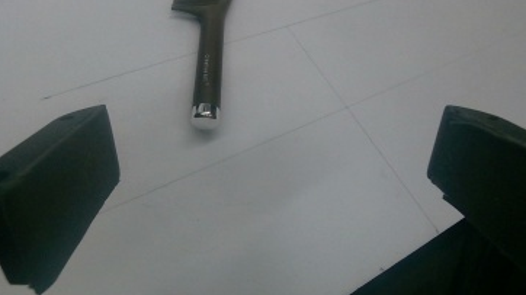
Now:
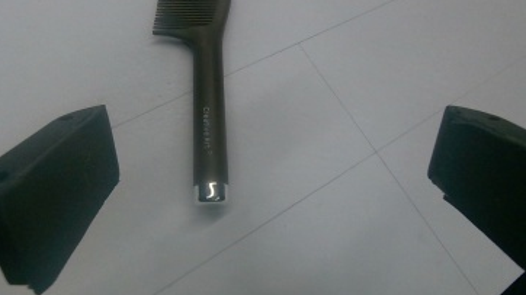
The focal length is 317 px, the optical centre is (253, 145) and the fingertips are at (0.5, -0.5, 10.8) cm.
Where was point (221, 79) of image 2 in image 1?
[221, 43]
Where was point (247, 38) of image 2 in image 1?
[246, 19]
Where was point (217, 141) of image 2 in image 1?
[213, 78]
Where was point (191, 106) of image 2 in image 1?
[196, 62]
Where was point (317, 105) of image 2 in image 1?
[299, 70]
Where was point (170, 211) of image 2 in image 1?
[172, 132]
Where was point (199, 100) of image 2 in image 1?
[202, 53]
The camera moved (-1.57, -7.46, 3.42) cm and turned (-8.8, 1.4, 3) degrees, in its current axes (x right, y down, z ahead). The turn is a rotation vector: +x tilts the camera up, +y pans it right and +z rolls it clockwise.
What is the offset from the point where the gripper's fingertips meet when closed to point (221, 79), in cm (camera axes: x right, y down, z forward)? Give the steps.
Same point in image 1: (221, 43)
Lens distortion: small
With the camera's turn undone = (221, 43) rotated by (8.8, -1.4, -3) degrees = (204, -12)
Shift in y = -12 - 79 = -91 px
Pixels from centre = -12 - 145 = -157 px
Depth = (focal length * move down - pixels from centre * move ahead) / shift = (317 * (-7.46) - (-157) * 3.42) / (-91) = (-2364.82 - (-536.94)) / (-91) = -1827.88 / (-91) = 20.1 cm
Right of the camera = (x - centre x) * depth / focal length = (221 - 253) * 20.1 / 317 = -2.0 cm
Down from the camera = (y - centre y) * depth / focal length = (79 - 145) * 20.1 / 317 = -4.2 cm
From the fingertips = (right, down, depth) - fingertips = (-2.0, -4.2, 20.1) - (0.5, -0.5, 10.8) = (-2.5, -3.7, 9.3) cm
Is that point where the fingertips would close? no
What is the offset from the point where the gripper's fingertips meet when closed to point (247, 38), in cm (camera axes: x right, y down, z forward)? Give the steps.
Same point in image 1: (246, 19)
Lens distortion: small
With the camera's turn undone = (246, 19) rotated by (8.8, -1.4, -3) degrees = (229, -41)
Shift in y = -41 - 38 = -79 px
Pixels from centre = -41 - 145 = -186 px
Depth = (focal length * move down - pixels from centre * move ahead) / shift = (317 * (-7.46) - (-186) * 3.42) / (-79) = (-2364.82 - (-636.12)) / (-79) = -1728.7 / (-79) = 21.9 cm
Right of the camera = (x - centre x) * depth / focal length = (247 - 253) * 21.9 / 317 = -0.4 cm
Down from the camera = (y - centre y) * depth / focal length = (38 - 145) * 21.9 / 317 = -7.4 cm
From the fingertips = (right, down, depth) - fingertips = (-0.4, -7.4, 21.9) - (0.5, -0.5, 10.8) = (-0.9, -6.9, 11.1) cm
Is that point where the fingertips would close? no
